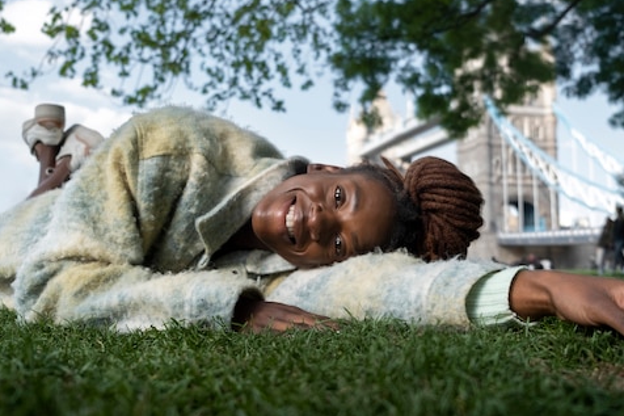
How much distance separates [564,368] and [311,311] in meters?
1.10

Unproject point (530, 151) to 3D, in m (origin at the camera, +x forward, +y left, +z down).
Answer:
(37.92, -12.30, -3.18)

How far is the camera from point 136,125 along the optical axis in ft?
9.40

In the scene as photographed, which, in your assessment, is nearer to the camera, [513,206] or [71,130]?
[71,130]

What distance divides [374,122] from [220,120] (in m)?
9.04

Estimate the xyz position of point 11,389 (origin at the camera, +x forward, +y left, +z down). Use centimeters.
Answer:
(132, 57, 34)

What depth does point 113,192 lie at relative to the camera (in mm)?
2696

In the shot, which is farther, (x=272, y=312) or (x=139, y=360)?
(x=272, y=312)

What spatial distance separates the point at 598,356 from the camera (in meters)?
1.73

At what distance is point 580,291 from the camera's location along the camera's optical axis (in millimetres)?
1857

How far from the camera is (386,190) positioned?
105 inches

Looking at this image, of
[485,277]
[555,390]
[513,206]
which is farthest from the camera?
[513,206]

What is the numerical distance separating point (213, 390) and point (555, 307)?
1.09 m

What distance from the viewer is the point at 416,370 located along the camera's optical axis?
57.3 inches

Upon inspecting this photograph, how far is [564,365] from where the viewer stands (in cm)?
167

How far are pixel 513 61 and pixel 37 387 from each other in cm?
1152

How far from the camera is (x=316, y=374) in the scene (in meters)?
1.49

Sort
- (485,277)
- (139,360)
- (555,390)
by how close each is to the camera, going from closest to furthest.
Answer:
(555,390) → (139,360) → (485,277)

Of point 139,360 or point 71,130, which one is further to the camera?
point 71,130

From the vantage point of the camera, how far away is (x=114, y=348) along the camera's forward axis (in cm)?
198

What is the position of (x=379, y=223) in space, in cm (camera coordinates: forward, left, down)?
(258, -26, 6)

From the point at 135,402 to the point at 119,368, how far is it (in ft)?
1.32

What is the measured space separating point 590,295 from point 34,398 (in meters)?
1.39
